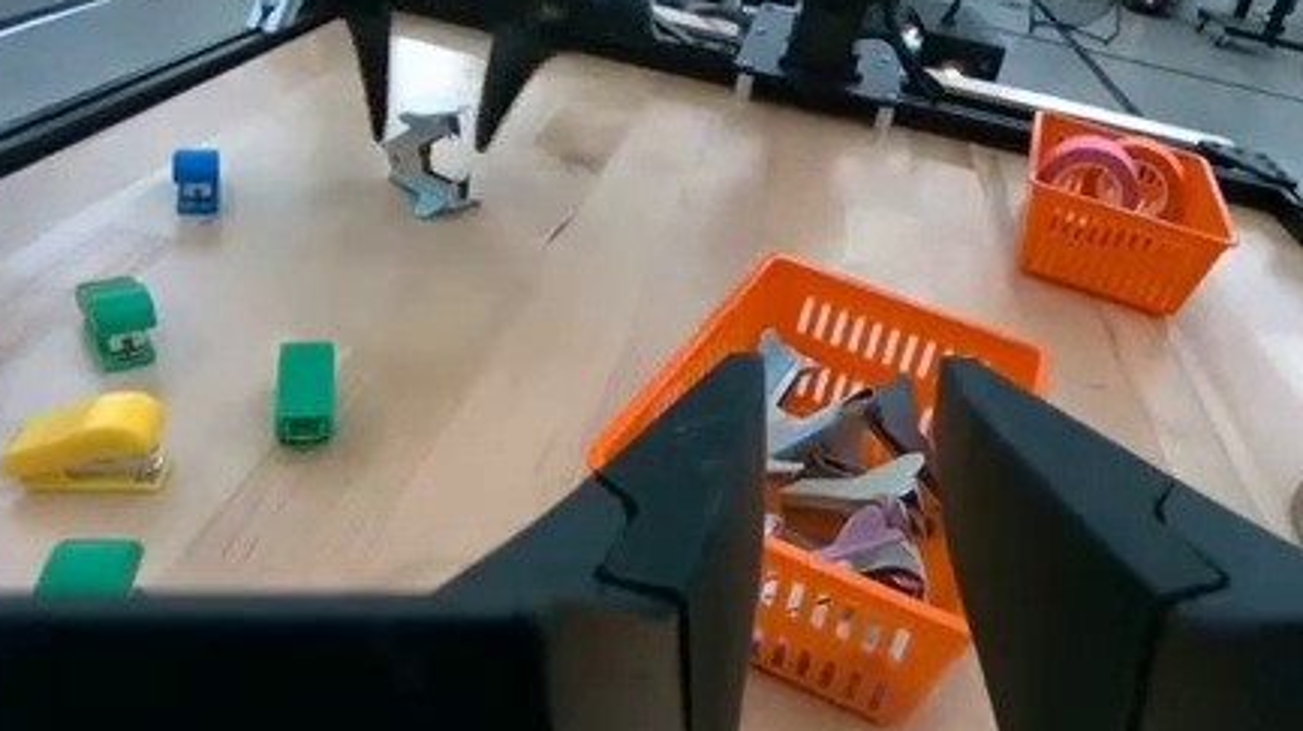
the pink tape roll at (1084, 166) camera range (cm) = 58.6
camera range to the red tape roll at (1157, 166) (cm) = 60.3
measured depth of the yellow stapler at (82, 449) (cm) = 27.0
